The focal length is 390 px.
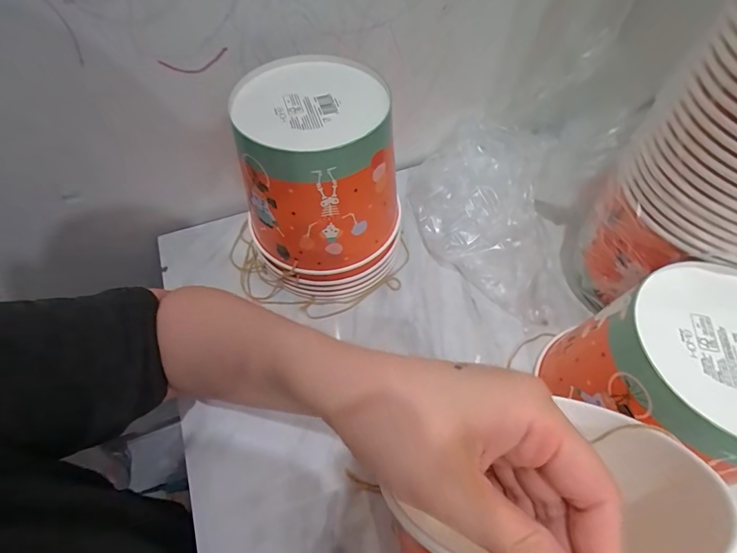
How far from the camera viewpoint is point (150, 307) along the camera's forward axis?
30.1 cm

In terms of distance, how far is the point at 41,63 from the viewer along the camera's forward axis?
33.6 cm

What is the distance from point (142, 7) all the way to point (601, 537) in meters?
0.431

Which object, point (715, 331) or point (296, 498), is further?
point (296, 498)

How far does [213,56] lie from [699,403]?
45.0 cm

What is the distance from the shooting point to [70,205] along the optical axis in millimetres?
419

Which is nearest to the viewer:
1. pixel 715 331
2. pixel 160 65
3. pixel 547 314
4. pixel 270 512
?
pixel 715 331

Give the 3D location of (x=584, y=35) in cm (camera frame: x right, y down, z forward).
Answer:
(25.7, -28.7, 46.6)

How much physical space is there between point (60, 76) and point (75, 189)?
4.41 inches

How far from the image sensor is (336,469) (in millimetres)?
329

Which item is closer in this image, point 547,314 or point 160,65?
point 160,65

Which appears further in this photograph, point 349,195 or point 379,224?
point 379,224

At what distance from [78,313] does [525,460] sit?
29.2 centimetres

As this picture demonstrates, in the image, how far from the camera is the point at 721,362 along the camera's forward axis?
253mm

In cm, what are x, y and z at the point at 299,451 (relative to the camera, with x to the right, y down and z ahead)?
(-6.0, 15.1, 33.6)

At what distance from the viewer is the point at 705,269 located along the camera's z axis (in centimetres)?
28.4

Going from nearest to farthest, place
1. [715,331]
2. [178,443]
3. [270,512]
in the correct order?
1. [715,331]
2. [270,512]
3. [178,443]

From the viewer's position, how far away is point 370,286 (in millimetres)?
427

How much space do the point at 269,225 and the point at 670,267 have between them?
1.055ft

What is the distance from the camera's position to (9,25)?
0.309 m

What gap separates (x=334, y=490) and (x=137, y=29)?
41.7 cm

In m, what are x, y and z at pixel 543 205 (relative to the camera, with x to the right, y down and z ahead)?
(0.208, -0.084, 0.465)

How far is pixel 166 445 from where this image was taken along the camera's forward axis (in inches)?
35.60
